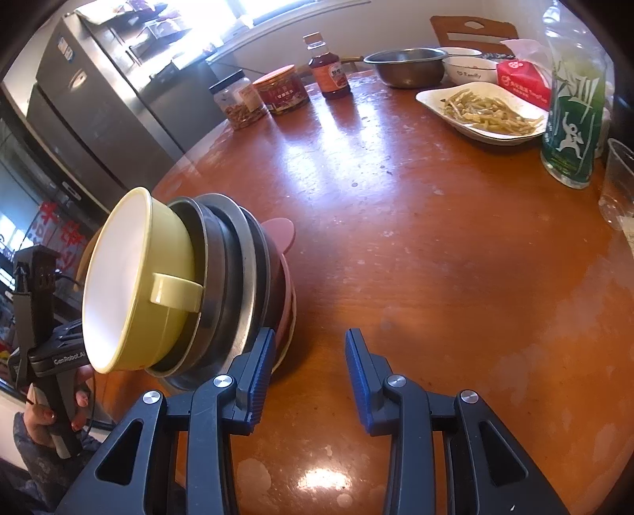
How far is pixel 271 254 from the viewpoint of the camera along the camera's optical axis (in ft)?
0.45

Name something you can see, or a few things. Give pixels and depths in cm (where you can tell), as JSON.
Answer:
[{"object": "pink eared plate", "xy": [281, 234]}, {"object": "green bottle", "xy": [572, 118]}, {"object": "steel basin", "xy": [405, 65]}, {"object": "plastic cup", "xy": [618, 182]}, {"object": "yellow-green bowl", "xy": [158, 246], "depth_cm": 9.3}]

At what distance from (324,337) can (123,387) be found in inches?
11.21

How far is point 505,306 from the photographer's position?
4.92 inches

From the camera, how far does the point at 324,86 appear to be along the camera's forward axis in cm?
38.3

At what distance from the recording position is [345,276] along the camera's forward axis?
7.38 inches

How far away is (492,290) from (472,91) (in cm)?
31.4

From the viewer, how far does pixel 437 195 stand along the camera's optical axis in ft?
0.63

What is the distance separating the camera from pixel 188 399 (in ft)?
0.23

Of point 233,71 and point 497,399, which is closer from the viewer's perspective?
point 497,399

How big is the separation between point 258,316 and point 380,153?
0.758ft

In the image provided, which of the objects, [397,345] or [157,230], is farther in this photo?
[397,345]

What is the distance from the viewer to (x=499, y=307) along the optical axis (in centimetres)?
12.7

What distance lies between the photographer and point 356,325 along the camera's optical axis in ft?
0.54

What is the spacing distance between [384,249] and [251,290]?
4.44 inches

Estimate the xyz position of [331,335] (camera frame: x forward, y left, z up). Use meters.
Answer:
(0.167, -0.014, -0.046)

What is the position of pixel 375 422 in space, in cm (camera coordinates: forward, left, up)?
(6.3, -1.9, -4.7)

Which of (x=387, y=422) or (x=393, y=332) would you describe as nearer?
(x=387, y=422)
